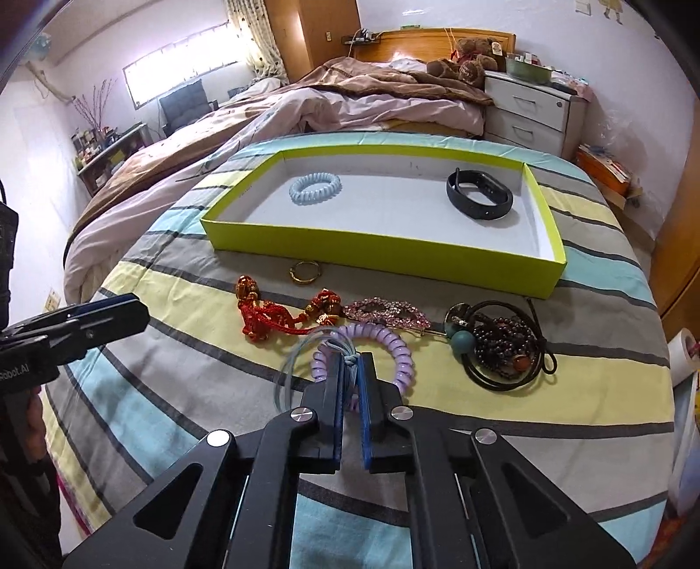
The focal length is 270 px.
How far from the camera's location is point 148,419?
130 millimetres

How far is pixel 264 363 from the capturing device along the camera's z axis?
0.151m

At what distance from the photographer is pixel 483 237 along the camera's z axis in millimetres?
186

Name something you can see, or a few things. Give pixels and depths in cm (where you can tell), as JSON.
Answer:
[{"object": "purple coil hair tie", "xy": [385, 346]}, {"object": "green tray", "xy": [385, 258], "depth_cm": 16.8}]

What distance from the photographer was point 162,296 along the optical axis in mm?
202

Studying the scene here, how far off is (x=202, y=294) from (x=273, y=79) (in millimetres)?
2768

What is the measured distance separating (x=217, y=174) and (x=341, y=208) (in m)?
0.275

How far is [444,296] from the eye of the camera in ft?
0.526

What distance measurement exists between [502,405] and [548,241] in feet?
0.383

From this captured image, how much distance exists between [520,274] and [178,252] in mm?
300

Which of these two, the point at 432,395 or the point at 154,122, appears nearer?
the point at 432,395

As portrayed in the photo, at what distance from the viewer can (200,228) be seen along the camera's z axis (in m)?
0.262

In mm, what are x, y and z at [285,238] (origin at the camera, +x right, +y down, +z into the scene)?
(-44, -39, 185)

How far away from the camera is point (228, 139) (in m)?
0.738

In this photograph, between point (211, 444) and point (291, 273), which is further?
point (291, 273)

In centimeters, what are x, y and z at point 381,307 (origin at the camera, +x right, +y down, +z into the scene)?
(2.0, 0.8, 15.8)

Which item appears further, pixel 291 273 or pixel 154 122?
pixel 154 122

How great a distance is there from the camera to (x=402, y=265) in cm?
16.8
